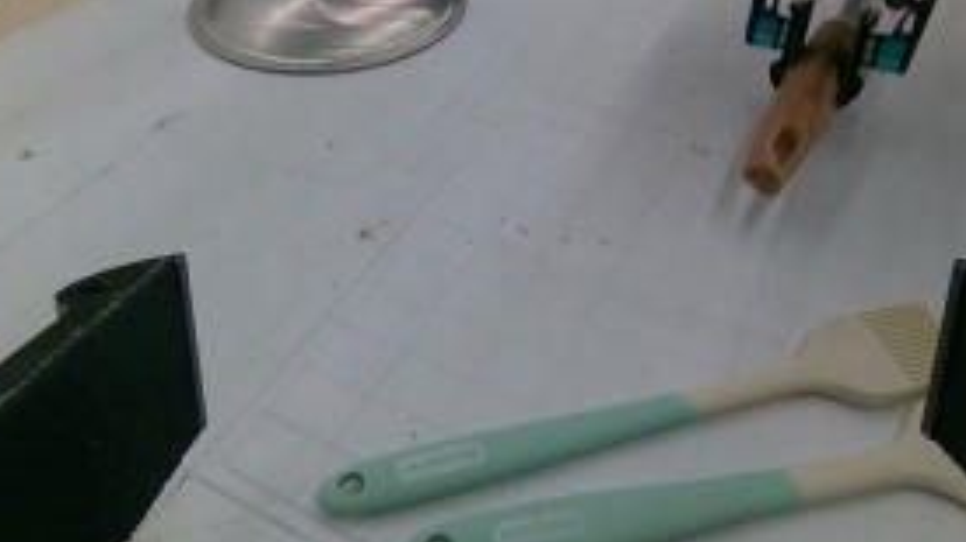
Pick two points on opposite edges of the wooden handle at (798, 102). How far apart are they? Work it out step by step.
True size ≈ 2.4 cm
Edges: (777, 92), (827, 117)
Apparent size = √((827 − 777)² + (117 − 92)²) = 56 px
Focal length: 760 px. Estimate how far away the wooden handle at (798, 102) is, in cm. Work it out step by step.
Distance from the camera = focal length × true size ÷ apparent size = 760 × 2.4 ÷ 56 = 32.6 cm
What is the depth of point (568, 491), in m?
0.210
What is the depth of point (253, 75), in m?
0.362
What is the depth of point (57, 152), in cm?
31.7
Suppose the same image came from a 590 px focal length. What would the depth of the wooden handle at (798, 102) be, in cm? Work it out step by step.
Distance from the camera = focal length × true size ÷ apparent size = 590 × 2.4 ÷ 56 = 25.3 cm
